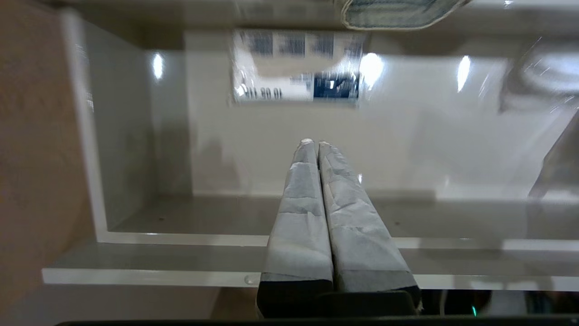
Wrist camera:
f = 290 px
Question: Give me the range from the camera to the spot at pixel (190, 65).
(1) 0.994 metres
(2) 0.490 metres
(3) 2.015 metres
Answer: 2

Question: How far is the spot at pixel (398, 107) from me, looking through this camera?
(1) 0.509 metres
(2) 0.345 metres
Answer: 1

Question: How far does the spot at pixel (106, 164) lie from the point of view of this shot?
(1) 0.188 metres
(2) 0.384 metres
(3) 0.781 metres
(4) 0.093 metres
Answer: 2

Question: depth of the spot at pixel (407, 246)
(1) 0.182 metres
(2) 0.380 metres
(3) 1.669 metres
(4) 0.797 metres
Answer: 2

